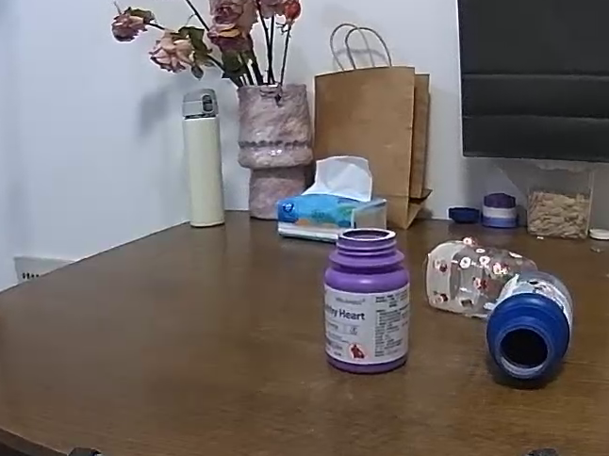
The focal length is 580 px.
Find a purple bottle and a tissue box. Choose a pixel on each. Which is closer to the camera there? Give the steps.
Purple bottle: pixel (368, 285), depth ≈ 41.2 cm
Tissue box: pixel (310, 217), depth ≈ 84.4 cm
Depths: 41.2 < 84.4
Closer: purple bottle
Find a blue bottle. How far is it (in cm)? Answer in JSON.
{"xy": [530, 327], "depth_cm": 38.6}
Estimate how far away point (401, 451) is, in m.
0.333
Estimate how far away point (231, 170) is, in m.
1.144
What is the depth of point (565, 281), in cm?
63.6
